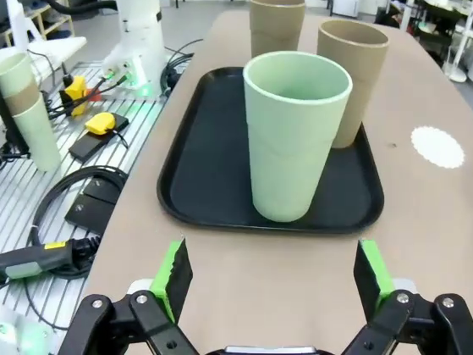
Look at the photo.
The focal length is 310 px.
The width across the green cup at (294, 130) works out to 0.073m.
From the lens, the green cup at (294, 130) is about 0.223m away.
